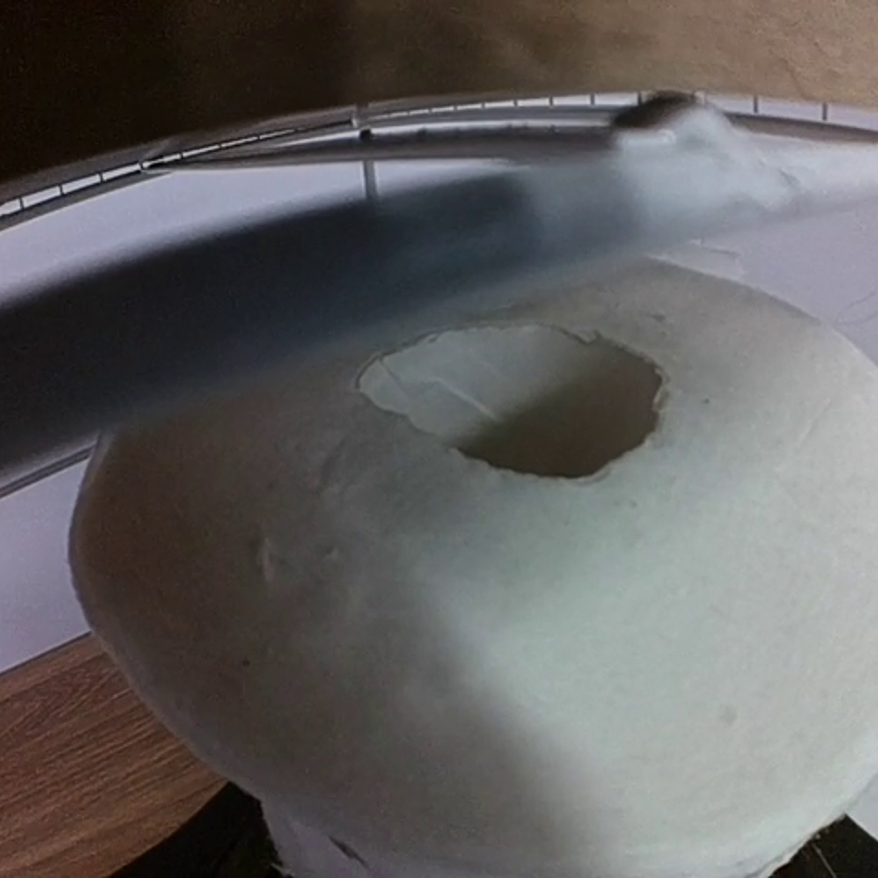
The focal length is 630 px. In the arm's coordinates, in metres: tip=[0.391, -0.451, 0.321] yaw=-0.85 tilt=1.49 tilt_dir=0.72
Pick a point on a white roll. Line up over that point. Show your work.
White roll: at (567, 586)
Spot straight below the gripper: (524, 875)
Gap right in the picture ≈ 0.006 m
Gap up in the picture ≈ -0.013 m, after correcting for the viewing angle (in raw pixels, the point is above the landing spot)
Picture right, in the arm's axes = (cos(yaw), sin(yaw)) = (cos(-0.85), sin(-0.85)) = (0.660, -0.751)
Picture up, in the arm's axes = (-sin(yaw), cos(yaw)) = (0.751, 0.660)
Move = gap right * picture right + gap up * picture up = 0.006 * (0.660, -0.751) + (-0.013) * (0.751, 0.660) = (-0.006, -0.013) m
Goal = tip + move = (0.391, -0.451) + (-0.006, -0.013) = (0.385, -0.464) m
Distance to move = sqrt((-0.006)^2 + (-0.013)^2) = 0.014 m
Lined up already (within 0.02 m)? 0.014 < 0.02, so yes
